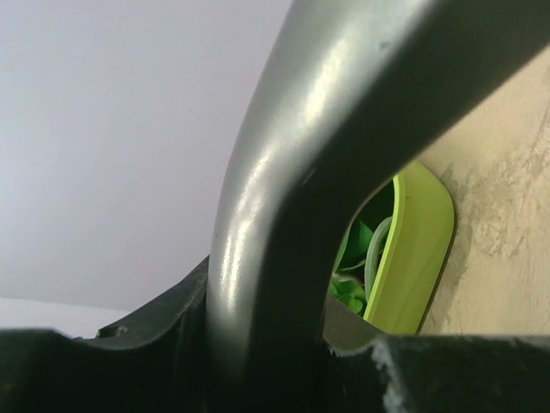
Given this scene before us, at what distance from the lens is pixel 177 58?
57.6 cm

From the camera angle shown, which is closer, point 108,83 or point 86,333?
point 108,83

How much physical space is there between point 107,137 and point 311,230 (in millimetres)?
620

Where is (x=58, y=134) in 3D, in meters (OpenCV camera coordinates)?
(-0.364, -0.121, 0.586)

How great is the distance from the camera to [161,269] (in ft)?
2.214

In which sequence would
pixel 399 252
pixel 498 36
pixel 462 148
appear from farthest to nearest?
pixel 462 148
pixel 399 252
pixel 498 36

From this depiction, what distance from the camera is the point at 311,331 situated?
0.234 feet

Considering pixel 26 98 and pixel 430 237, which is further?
pixel 26 98

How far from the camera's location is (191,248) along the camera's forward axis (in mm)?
668

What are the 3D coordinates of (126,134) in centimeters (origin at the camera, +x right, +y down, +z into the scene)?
(-25.3, -12.3, 59.9)

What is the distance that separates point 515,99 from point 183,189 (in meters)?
0.505

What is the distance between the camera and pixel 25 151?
58.7cm

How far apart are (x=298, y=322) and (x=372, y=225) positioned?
32.2 centimetres

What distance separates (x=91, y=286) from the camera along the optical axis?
671 mm

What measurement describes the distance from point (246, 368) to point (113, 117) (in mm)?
609

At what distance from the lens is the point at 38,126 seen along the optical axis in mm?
579

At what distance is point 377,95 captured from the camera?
50 mm

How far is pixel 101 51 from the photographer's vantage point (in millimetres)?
559

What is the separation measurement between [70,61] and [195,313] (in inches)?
24.36

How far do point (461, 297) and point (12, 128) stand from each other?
0.693m

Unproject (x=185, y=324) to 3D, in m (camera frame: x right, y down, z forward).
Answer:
(-0.020, 0.026, 0.078)

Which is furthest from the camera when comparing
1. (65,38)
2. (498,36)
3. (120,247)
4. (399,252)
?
(120,247)

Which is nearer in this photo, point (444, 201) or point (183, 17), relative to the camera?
point (444, 201)
